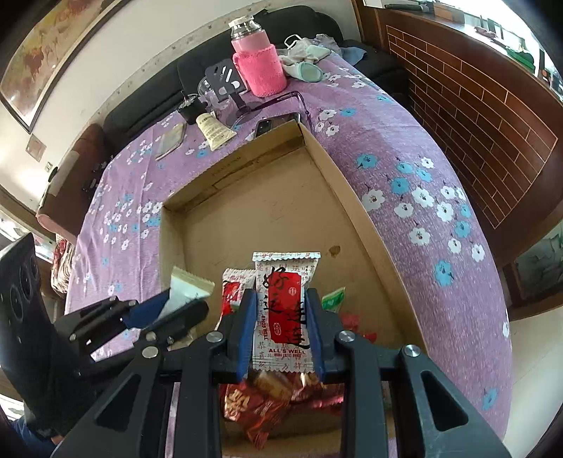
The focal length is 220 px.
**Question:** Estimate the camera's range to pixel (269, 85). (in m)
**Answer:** Looks like 0.369 meters.

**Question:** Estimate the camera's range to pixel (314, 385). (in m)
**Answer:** Looks like 0.112 meters.

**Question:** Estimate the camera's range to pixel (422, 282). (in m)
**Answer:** Looks like 0.153 meters.

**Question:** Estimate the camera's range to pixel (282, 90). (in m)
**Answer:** Looks like 0.388 meters.

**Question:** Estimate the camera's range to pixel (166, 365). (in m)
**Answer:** Looks like 0.060 meters.

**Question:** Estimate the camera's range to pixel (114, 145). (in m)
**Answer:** Looks like 1.289 meters.

